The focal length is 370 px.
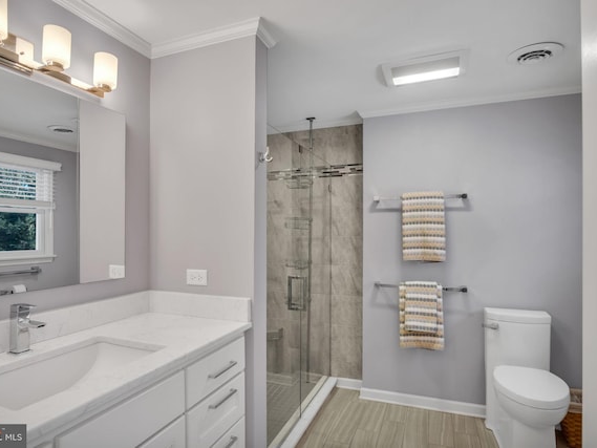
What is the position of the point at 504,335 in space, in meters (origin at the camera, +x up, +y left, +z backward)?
(-0.79, -1.45, -2.64)

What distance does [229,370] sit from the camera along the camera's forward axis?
169 cm

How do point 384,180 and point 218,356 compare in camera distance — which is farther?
point 384,180

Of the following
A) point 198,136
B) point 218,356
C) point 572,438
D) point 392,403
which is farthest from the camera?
point 392,403

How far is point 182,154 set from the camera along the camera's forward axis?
2054mm

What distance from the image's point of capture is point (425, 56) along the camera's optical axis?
7.25 feet

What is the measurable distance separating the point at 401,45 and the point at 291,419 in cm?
252

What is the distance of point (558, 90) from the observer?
8.85 feet

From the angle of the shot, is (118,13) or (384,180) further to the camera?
(384,180)

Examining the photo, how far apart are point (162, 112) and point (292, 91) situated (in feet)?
3.36

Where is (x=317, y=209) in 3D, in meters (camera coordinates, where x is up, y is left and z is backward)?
(0.13, -0.16, -3.25)

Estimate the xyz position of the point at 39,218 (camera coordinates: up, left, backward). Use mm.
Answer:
(23, 1118, -1556)

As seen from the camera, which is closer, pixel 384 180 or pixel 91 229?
pixel 91 229

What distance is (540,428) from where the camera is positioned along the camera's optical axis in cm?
217

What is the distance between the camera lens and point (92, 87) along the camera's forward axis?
5.73 feet

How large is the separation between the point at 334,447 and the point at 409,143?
2344 millimetres

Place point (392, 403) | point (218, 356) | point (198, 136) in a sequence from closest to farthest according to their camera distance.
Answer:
point (218, 356), point (198, 136), point (392, 403)

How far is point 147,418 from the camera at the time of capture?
122cm

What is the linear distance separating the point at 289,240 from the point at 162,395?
1.52m

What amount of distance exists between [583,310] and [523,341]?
7.14 ft

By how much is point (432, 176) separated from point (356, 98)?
0.88m

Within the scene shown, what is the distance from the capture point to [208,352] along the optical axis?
1.55 metres

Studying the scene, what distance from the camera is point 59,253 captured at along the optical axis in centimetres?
163
